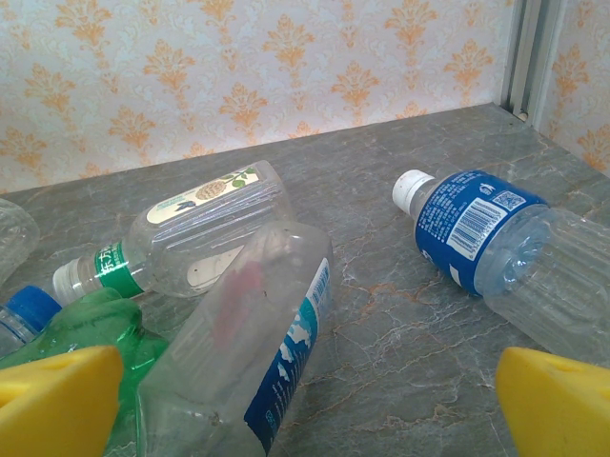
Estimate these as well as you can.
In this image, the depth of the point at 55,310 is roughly 22.1 centimetres.
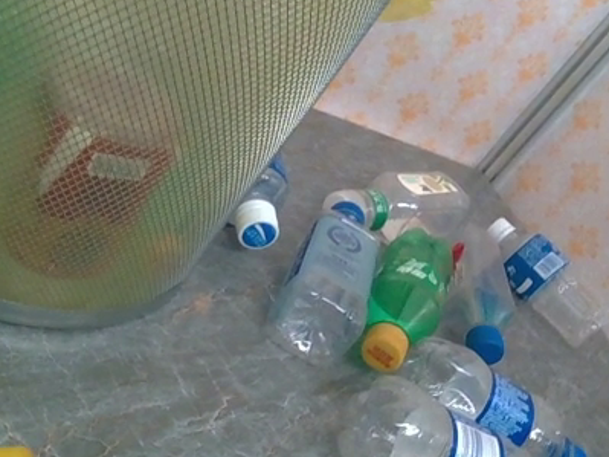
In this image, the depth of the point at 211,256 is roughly 43.8 centimetres.
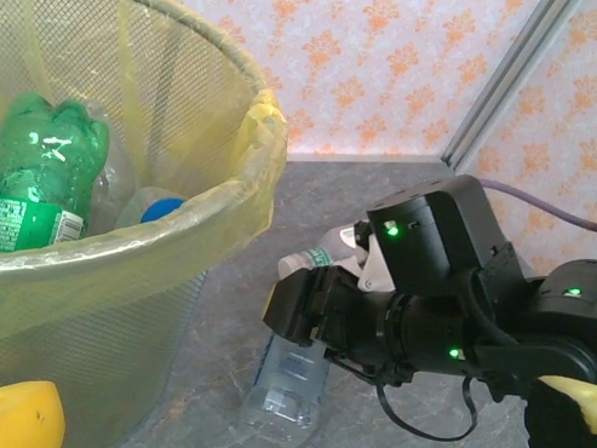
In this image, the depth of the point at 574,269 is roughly 27.6 centimetres.
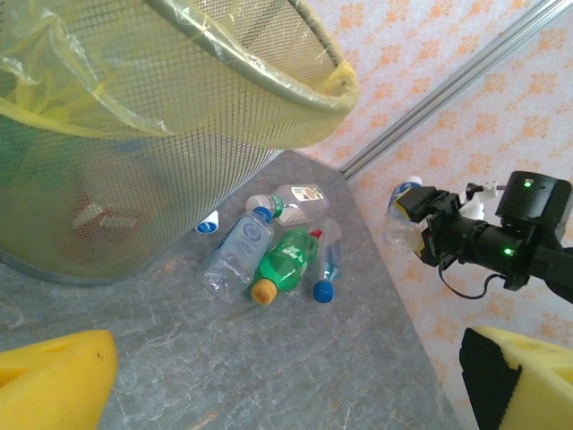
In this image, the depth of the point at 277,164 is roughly 74.7 centimetres.
